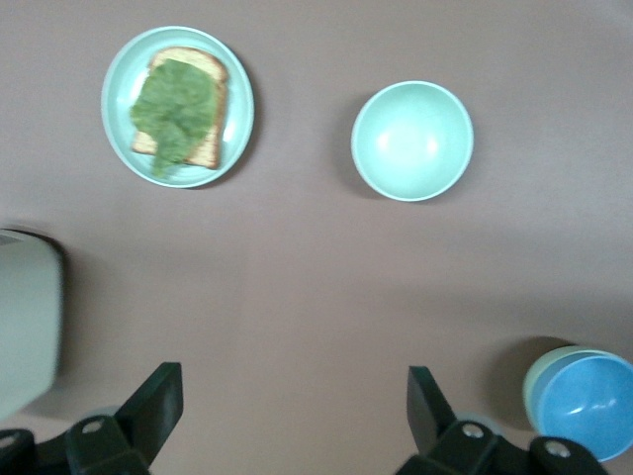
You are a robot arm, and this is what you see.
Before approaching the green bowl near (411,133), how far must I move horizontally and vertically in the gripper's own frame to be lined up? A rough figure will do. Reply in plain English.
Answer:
To center the green bowl near (411,133) on the tool axis, the gripper moves 125 millimeters to the right and 169 millimeters up.
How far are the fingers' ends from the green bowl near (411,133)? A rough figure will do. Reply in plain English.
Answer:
The fingertips are 390 millimeters from the green bowl near (411,133).
